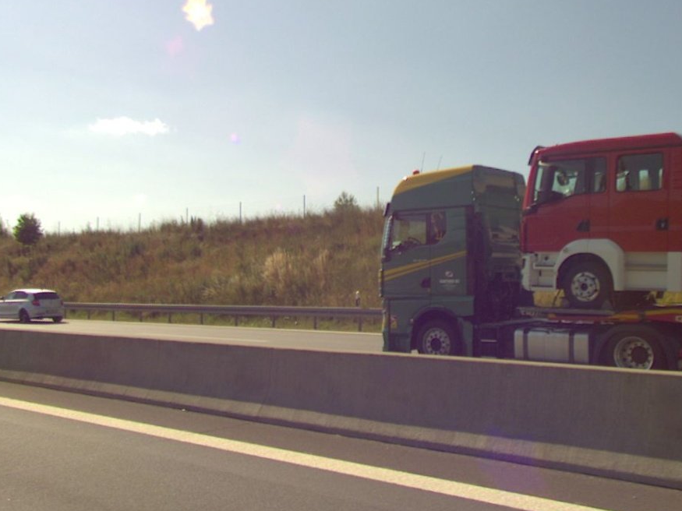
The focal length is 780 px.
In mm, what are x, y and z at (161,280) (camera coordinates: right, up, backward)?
(-9630, -1268, -41425)

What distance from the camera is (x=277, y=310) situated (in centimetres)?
2796

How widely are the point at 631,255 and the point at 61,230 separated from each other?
51.7 m

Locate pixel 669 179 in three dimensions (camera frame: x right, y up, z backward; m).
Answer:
(4.88, 1.10, -11.75)

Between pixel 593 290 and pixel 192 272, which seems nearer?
pixel 593 290

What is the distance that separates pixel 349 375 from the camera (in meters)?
7.59

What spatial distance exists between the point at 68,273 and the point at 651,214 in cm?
4126

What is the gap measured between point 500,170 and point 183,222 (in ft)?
122

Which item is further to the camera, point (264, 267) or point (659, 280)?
point (264, 267)

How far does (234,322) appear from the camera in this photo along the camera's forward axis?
2945 centimetres

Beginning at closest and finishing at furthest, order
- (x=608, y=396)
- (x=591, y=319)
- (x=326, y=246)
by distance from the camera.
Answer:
1. (x=608, y=396)
2. (x=591, y=319)
3. (x=326, y=246)

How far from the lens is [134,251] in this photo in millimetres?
45913

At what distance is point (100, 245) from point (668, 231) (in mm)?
44785

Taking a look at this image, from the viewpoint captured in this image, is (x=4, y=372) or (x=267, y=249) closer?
(x=4, y=372)

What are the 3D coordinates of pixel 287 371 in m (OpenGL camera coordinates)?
(-0.57, -1.18, -8.08)

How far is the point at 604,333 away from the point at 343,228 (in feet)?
86.5

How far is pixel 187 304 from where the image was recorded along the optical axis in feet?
122

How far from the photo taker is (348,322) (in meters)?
30.4

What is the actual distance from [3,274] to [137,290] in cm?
1902

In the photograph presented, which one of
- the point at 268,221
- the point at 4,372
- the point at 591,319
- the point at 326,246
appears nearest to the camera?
the point at 4,372

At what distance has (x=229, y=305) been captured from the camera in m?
35.2

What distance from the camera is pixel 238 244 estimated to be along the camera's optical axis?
42.0m

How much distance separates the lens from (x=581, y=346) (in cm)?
1280
